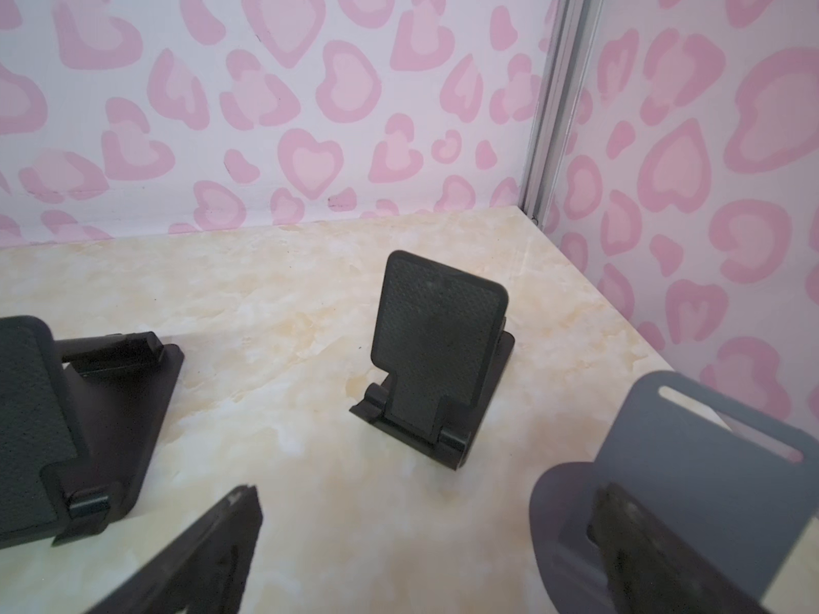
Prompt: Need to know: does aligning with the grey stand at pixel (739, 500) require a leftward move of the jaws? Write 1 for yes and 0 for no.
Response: 0

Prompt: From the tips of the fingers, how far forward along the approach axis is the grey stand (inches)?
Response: 0.5 in

